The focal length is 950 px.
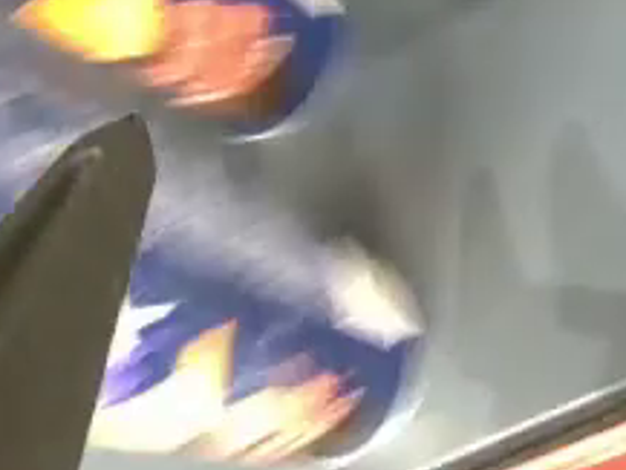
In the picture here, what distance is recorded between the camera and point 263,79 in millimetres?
323

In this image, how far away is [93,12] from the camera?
282 millimetres

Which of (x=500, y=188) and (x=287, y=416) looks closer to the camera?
(x=287, y=416)

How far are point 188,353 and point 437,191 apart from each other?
12.4 cm

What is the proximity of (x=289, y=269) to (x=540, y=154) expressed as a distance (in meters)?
0.105

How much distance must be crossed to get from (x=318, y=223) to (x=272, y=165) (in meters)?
0.032

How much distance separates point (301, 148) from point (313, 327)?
0.117m

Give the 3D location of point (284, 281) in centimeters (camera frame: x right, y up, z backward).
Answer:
(-0.7, -1.1, -22.8)

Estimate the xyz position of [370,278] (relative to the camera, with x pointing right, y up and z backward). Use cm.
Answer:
(1.6, -1.2, -27.2)

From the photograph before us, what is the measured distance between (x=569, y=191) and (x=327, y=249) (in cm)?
8.2

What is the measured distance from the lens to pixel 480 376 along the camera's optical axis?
280mm

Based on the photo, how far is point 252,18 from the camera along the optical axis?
0.998 feet

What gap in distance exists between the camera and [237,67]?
31.5 cm

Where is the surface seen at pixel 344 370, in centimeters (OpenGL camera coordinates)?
(0.8, -3.6, -25.5)

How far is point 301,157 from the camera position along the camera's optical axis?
1.119 ft

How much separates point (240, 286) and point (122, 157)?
9.5cm

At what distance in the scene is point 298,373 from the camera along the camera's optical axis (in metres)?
0.240

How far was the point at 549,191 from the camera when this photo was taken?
288 millimetres

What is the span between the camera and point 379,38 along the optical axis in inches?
13.44
